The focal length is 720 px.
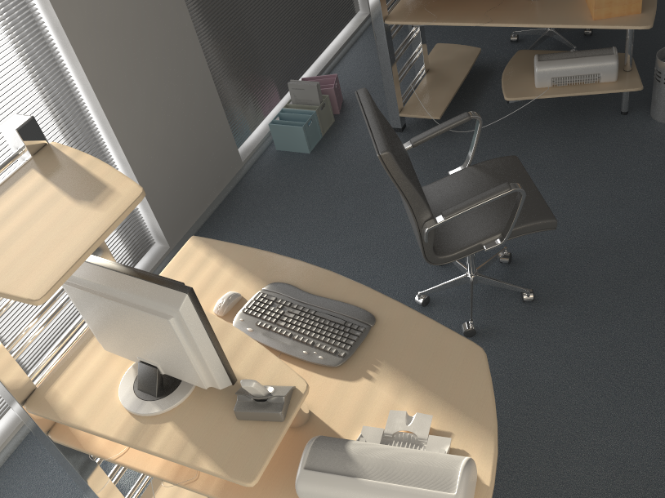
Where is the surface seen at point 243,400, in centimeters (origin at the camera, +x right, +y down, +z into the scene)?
(-25, 42, 199)

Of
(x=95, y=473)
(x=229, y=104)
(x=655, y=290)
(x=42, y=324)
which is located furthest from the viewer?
(x=229, y=104)

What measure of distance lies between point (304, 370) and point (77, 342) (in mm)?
746

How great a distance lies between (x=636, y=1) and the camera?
3478 mm

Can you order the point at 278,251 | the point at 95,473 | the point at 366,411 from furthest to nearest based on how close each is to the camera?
the point at 278,251 > the point at 95,473 > the point at 366,411

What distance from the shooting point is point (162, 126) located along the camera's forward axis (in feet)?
12.6

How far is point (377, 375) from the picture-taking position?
2.21 metres

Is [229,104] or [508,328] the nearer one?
[508,328]

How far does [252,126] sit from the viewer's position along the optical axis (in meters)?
4.70

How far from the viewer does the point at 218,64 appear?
14.1 feet

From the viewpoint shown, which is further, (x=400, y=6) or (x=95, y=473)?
(x=400, y=6)

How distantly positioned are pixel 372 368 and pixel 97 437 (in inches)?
34.6

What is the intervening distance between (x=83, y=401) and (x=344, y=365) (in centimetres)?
79

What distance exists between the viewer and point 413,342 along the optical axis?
2273mm

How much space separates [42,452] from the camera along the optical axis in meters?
3.21

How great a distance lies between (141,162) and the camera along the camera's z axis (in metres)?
3.75

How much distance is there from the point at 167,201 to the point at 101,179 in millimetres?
2043

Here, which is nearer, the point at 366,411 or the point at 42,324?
the point at 366,411

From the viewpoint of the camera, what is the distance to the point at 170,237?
4.03m

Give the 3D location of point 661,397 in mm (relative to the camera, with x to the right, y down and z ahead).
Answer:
(1277, 579, 2756)

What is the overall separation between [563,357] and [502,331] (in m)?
0.29

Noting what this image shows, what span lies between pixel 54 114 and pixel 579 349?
8.30 feet

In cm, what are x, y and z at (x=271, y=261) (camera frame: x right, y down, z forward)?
(-23, 5, 271)
